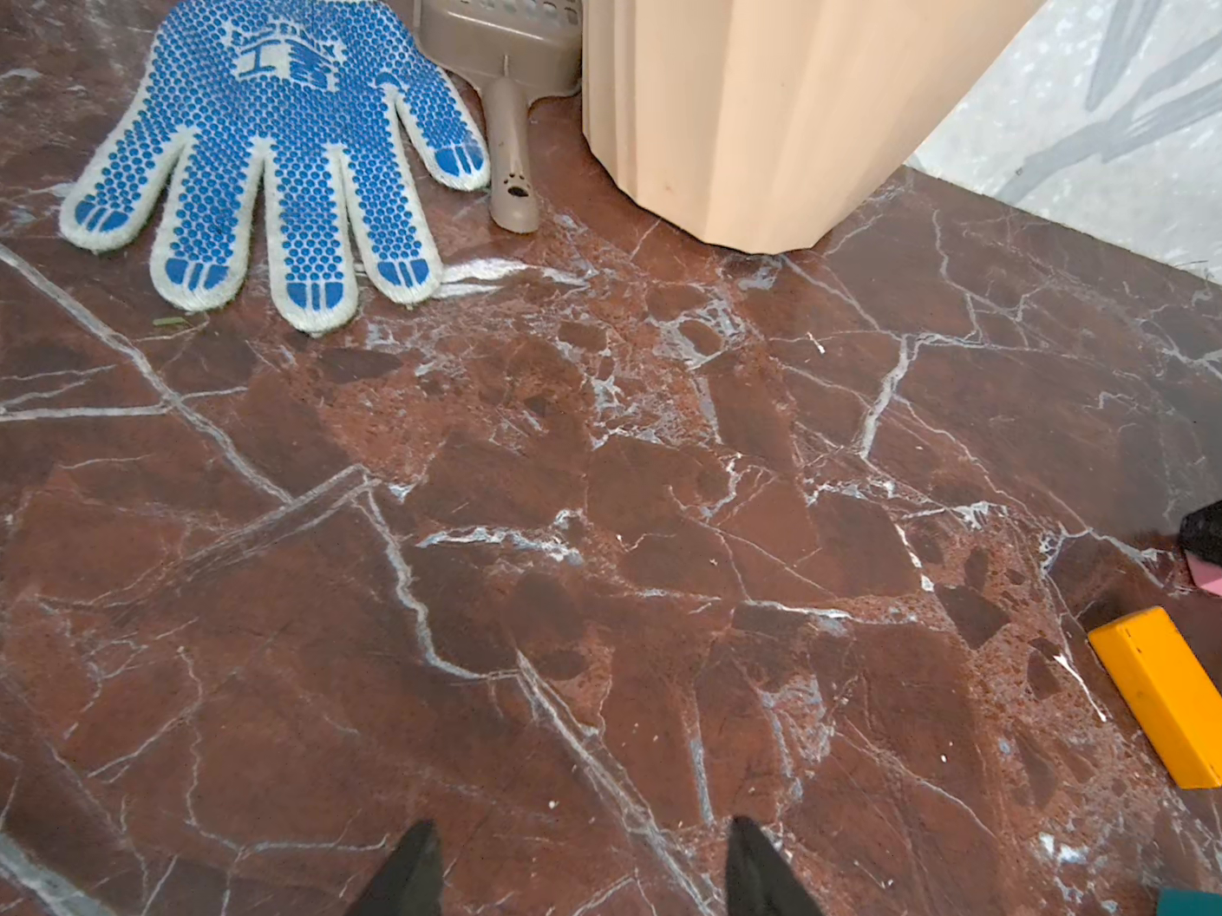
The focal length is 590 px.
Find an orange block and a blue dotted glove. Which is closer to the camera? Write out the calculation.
Orange block: pixel (1199, 739), depth ≈ 21.7 cm
Blue dotted glove: pixel (279, 88), depth ≈ 25.1 cm
Depths: 21.7 < 25.1
Closer to the camera: orange block
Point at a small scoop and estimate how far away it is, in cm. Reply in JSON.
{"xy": [510, 45], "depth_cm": 28.3}
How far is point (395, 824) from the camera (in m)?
0.16
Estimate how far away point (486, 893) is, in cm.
15.9
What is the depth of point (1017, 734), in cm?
21.6
